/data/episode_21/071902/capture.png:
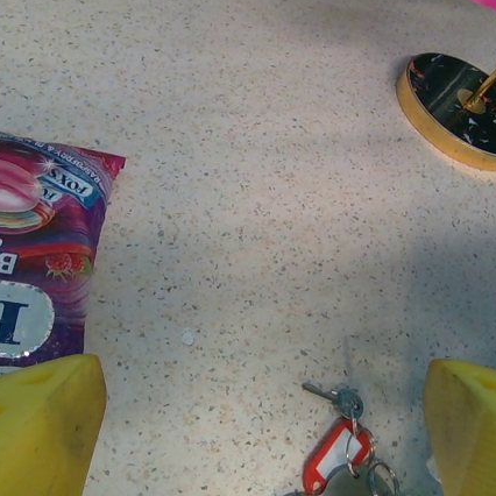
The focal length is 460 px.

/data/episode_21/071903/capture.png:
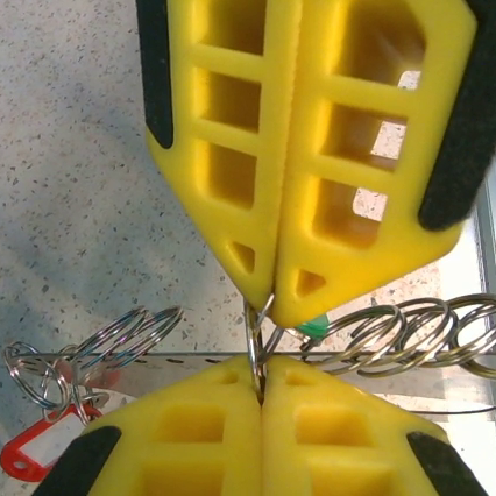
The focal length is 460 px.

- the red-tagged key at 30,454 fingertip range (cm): 14.7
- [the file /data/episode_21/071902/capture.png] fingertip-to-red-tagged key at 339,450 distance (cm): 19.3
